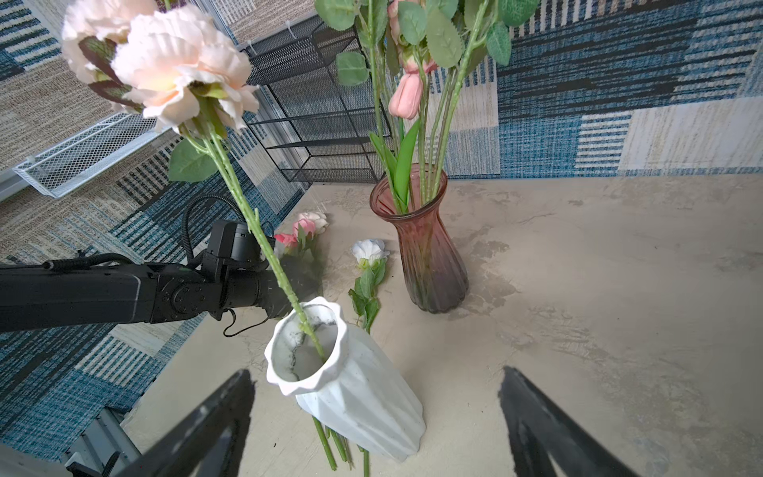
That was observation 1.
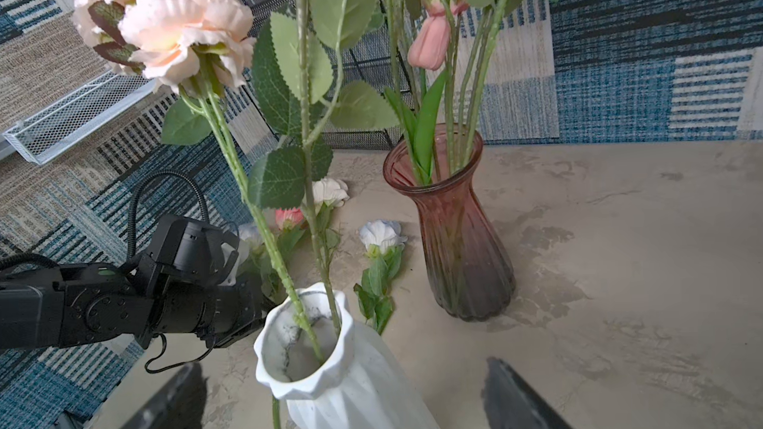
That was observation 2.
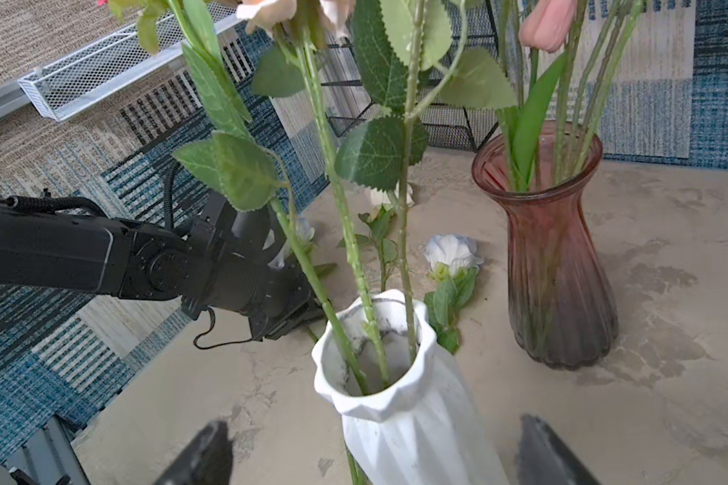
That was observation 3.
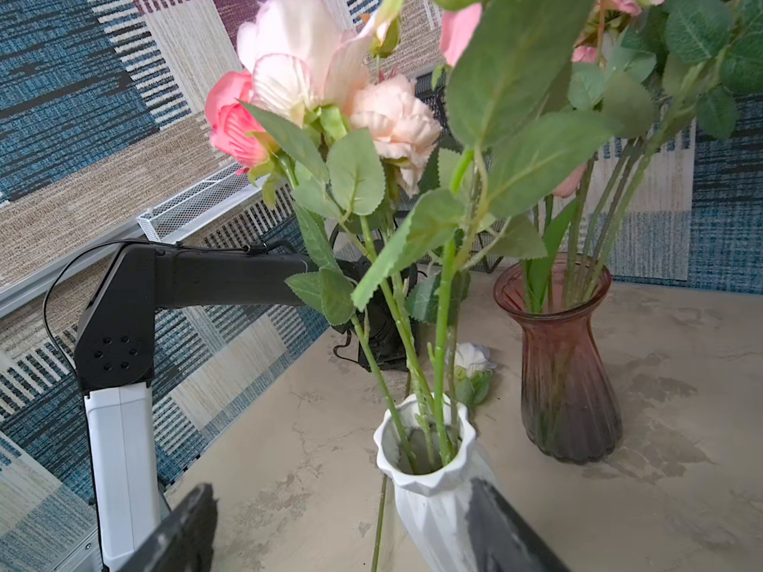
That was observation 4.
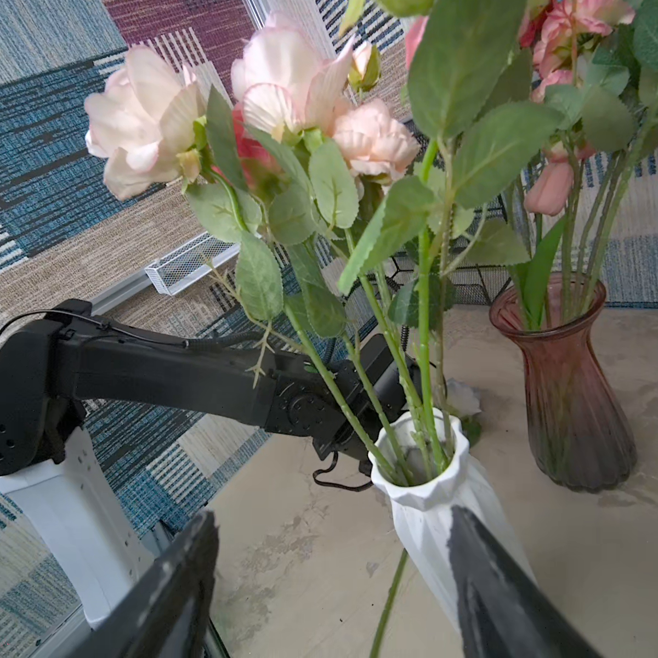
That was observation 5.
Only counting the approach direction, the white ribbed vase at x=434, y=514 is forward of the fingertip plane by 9.8 cm.
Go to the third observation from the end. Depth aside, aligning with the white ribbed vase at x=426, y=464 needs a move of 2.9 cm right and 13.3 cm down.
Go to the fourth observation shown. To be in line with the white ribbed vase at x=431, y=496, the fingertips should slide 5.9 cm right.
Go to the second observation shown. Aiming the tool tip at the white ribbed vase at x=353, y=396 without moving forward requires 0.7 cm right and 11.7 cm down.
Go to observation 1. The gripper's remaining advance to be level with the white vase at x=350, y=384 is 7.6 cm.
